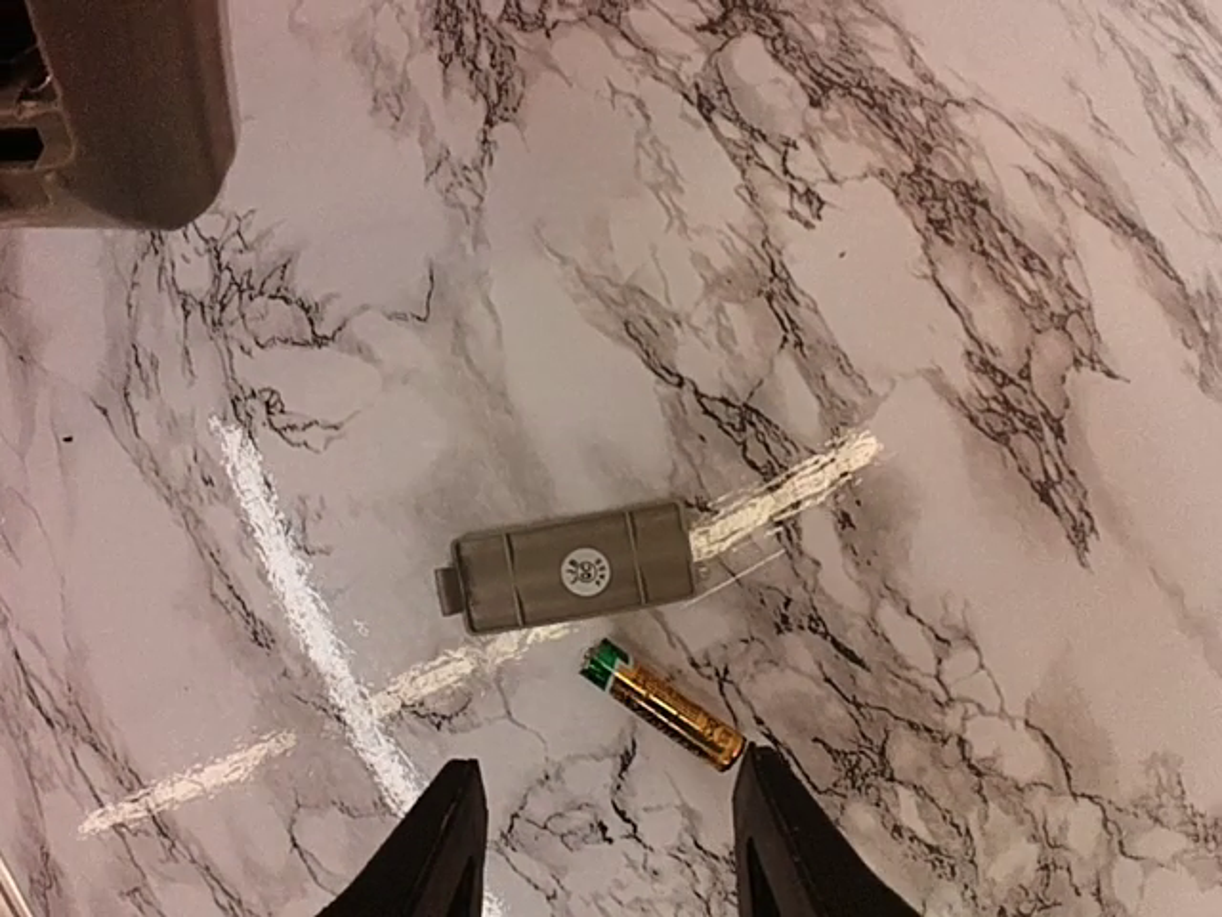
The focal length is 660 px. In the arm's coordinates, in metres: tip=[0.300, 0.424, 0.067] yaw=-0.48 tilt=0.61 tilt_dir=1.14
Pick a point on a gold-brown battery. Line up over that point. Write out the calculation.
Gold-brown battery: at (631, 682)
Spot straight below the gripper: (613, 703)
Offset right in the picture ~ 0.004 m
Offset up in the picture ~ 0.007 m
Picture right, in the arm's axes = (cos(yaw), sin(yaw)) = (cos(-0.48), sin(-0.48)) = (0.887, -0.462)
Picture up, in the arm's axes = (-sin(yaw), cos(yaw)) = (0.462, 0.887)
Move = offset right * picture right + offset up * picture up = 0.004 * (0.887, -0.462) + 0.007 * (0.462, 0.887) = (0.007, 0.004) m
Target = tip + move = (0.300, 0.424) + (0.007, 0.004) = (0.307, 0.428) m
Length of the move = sqrt(0.007**2 + 0.004**2) = 0.008 m
Lined up before moving (within 0.02 m)? 0.008 < 0.02, so yes
